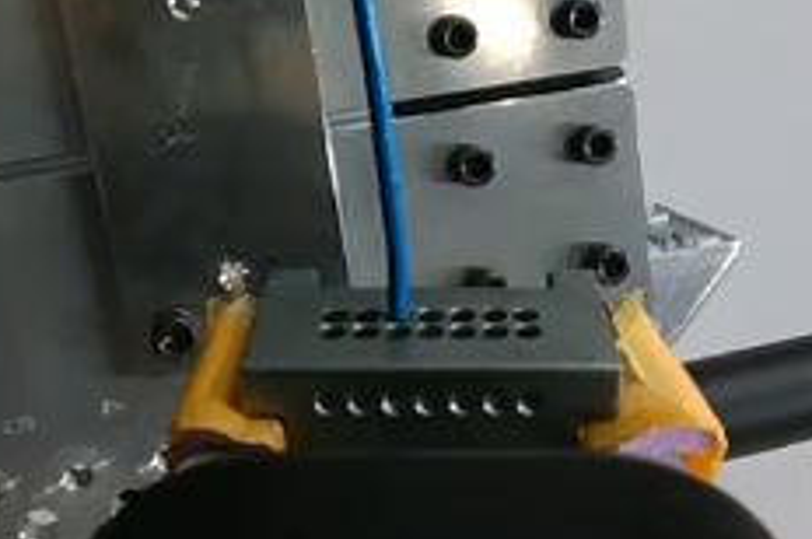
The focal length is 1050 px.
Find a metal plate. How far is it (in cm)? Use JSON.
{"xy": [190, 43], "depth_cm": 22.0}
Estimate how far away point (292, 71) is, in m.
0.23
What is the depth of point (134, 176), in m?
0.22
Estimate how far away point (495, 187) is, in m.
0.24
